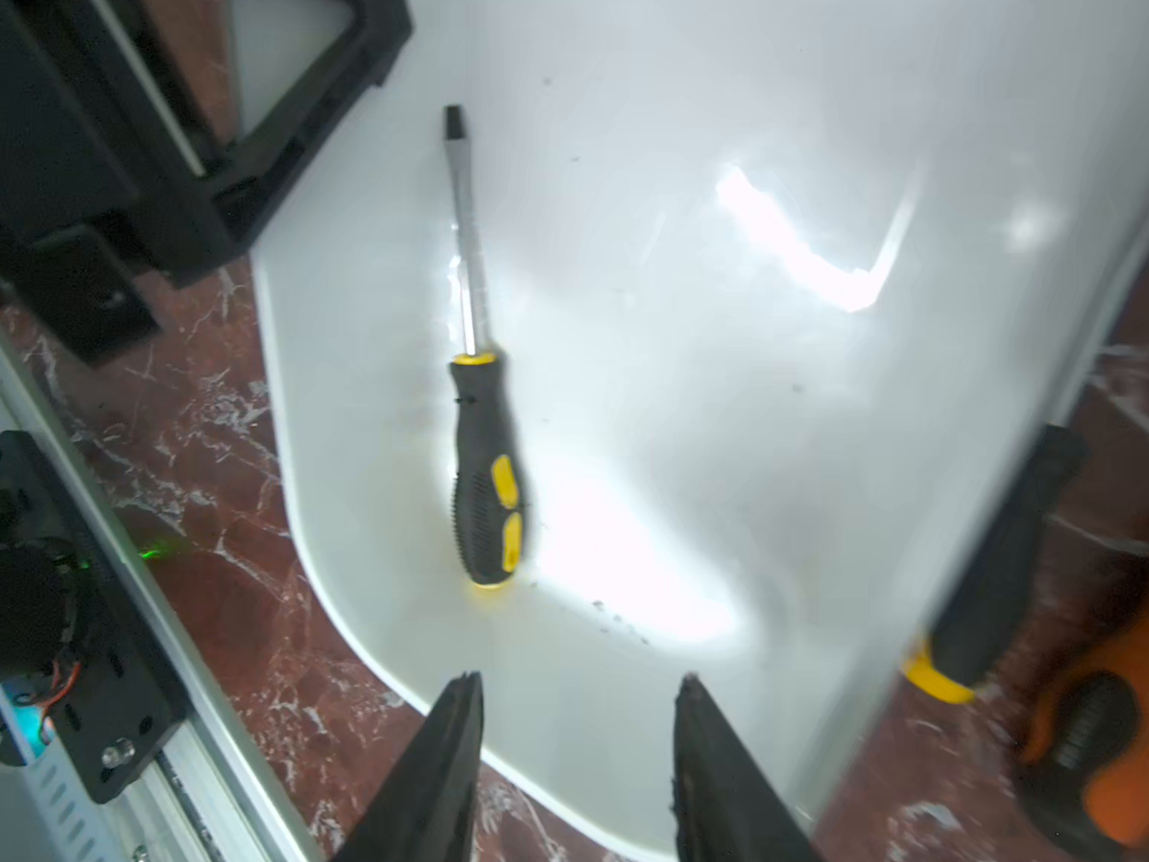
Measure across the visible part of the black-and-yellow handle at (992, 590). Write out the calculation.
True size ~ 9.1 cm
Opposite edges: (932, 696), (1081, 437)
Size in the image = sqrt((1081 - 932)**2 + (696 - 437)**2) = 299 px
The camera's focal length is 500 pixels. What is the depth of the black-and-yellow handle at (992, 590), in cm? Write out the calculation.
Depth = focal length * true size / size in the image = 500 * 9.1 / 299 = 15.2 cm
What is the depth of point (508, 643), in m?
0.178
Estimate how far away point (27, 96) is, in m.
0.070
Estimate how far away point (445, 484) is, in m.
0.196
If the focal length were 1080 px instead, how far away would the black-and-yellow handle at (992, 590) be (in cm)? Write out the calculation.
Depth = focal length * true size / size in the image = 1080 * 9.1 / 299 = 32.9 cm
